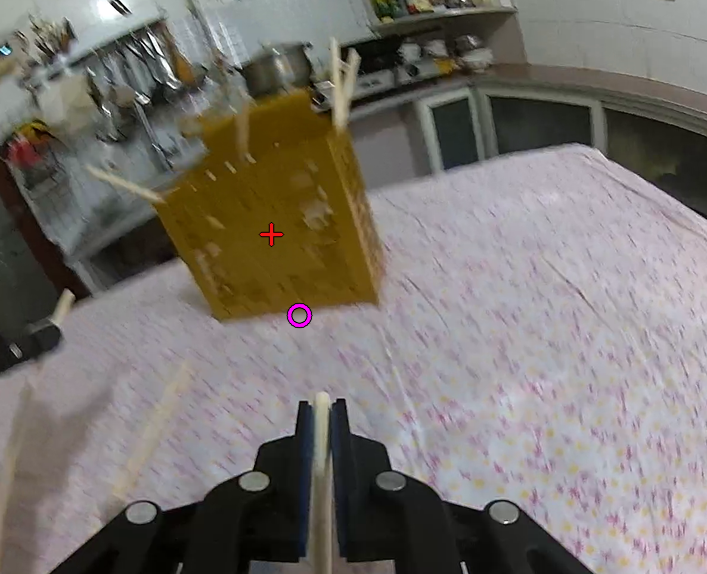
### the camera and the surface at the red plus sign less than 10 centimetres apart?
No.

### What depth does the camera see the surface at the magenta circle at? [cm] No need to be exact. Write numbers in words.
Thirty centimetres.

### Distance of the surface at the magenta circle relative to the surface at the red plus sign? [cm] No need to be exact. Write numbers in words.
Seven centimetres.

